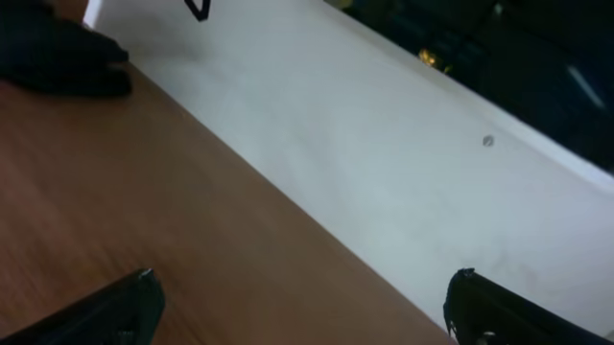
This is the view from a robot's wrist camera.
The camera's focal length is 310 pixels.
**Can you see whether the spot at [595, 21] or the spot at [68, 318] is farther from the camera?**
the spot at [595, 21]

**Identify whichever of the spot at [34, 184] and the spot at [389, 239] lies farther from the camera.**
the spot at [389, 239]

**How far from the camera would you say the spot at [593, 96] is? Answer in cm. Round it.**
about 93 cm

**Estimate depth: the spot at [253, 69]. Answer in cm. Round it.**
about 72 cm

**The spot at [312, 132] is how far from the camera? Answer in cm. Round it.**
about 68 cm

